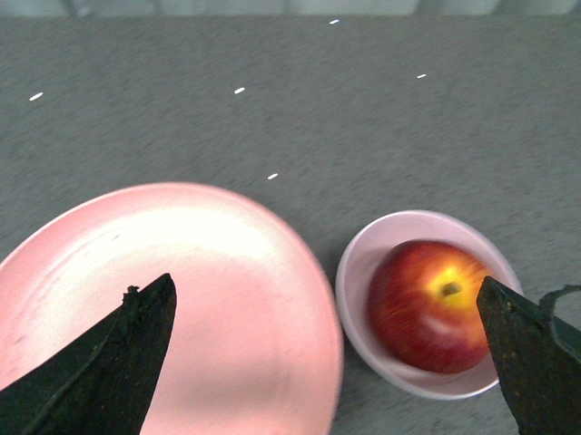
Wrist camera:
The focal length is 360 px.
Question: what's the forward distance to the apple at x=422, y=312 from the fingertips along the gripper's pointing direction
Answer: 6.7 cm.

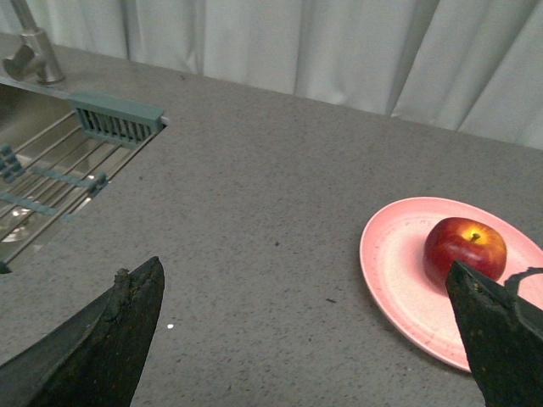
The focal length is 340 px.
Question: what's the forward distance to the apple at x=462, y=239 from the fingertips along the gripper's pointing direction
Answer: 20.1 cm.

